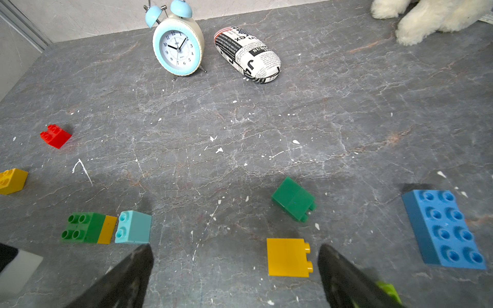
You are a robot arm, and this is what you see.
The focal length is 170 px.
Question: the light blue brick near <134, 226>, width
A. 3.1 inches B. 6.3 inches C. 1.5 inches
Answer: C

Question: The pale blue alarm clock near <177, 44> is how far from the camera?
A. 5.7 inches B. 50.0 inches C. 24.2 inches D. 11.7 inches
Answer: D

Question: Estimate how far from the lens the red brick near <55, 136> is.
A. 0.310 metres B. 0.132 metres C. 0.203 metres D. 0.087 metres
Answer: A

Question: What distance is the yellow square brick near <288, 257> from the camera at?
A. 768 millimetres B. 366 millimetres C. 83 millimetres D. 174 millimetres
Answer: D

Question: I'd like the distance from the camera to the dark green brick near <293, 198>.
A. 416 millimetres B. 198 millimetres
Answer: B

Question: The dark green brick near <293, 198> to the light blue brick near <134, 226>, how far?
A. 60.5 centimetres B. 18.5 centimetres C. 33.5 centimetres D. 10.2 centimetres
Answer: B

